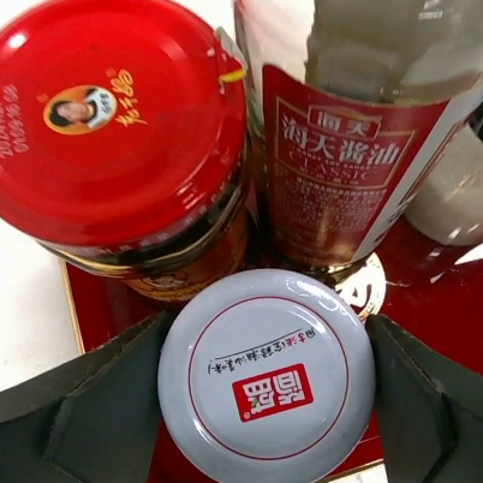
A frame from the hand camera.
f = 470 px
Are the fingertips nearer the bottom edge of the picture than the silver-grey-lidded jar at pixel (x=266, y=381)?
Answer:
no
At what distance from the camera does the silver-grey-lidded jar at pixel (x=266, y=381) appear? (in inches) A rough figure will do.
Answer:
4 in
